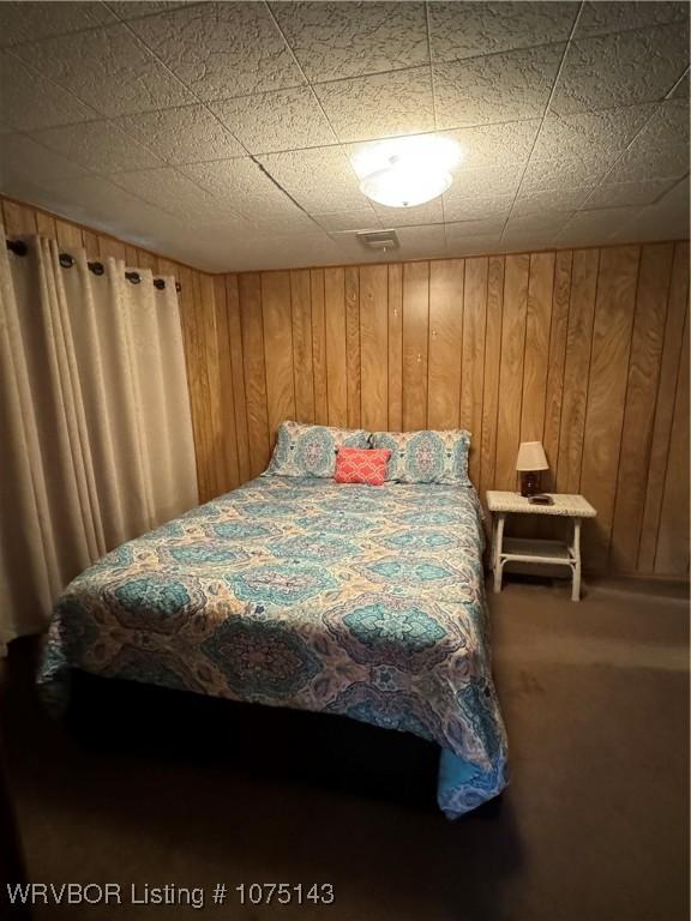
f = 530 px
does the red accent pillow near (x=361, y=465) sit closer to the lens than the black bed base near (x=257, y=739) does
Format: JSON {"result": false}
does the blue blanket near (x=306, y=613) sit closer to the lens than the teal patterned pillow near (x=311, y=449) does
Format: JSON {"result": true}
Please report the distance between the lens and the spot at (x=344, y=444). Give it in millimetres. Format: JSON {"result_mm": 3286}
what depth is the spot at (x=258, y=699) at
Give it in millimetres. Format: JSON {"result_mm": 1812}
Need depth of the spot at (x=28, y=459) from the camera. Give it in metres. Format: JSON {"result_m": 2.283}
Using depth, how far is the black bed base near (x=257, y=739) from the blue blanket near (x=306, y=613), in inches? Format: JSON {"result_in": 20.6}
